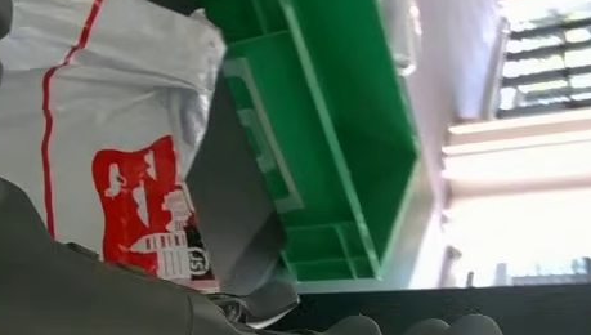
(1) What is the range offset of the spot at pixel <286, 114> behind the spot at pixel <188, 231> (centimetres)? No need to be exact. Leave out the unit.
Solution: 24
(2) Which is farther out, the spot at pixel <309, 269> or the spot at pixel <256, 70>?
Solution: spot at pixel <309, 269>
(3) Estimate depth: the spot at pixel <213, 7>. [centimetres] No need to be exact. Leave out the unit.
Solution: 54
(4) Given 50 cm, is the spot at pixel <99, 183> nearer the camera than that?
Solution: Yes.
